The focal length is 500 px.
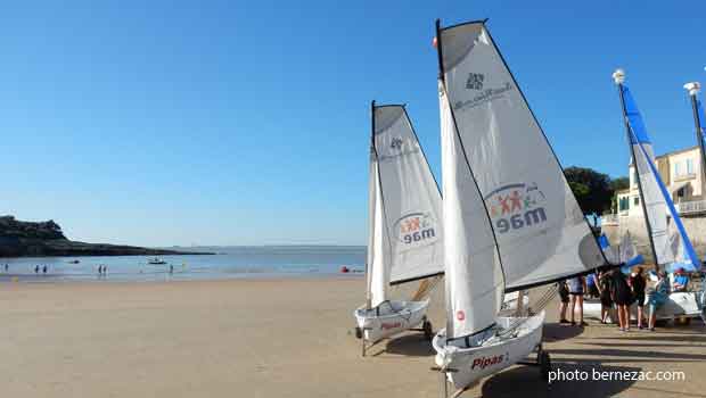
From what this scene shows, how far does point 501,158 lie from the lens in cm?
758

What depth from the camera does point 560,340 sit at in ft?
31.2

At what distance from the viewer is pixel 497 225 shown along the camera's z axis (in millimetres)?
7383

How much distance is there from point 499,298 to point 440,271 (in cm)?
388

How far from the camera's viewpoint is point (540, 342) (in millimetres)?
6957

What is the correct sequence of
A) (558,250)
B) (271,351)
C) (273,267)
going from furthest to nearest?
(273,267) > (271,351) > (558,250)

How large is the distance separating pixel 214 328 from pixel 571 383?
853 cm

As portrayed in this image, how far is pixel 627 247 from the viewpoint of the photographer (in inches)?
655

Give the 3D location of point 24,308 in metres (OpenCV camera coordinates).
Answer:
(-11.02, 3.69, 16.89)

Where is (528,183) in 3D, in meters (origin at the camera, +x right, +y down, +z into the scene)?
(2.65, -0.23, 7.59)

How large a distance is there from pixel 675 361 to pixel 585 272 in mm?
1938

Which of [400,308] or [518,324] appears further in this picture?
[400,308]

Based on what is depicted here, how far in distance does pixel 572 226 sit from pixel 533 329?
6.16ft

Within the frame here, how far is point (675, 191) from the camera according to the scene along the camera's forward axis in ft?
130

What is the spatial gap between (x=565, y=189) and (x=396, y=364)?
12.5 ft

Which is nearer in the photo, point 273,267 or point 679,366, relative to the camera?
point 679,366

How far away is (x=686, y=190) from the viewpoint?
39.0 meters

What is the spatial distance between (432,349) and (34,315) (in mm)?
12455

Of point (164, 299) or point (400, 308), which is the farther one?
point (164, 299)

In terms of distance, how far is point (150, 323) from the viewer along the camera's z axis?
13266 millimetres

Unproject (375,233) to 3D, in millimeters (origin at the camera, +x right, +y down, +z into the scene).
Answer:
(422, 660, 9570)

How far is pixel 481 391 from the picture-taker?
6.50m

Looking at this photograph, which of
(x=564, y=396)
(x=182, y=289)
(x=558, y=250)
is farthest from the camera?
(x=182, y=289)
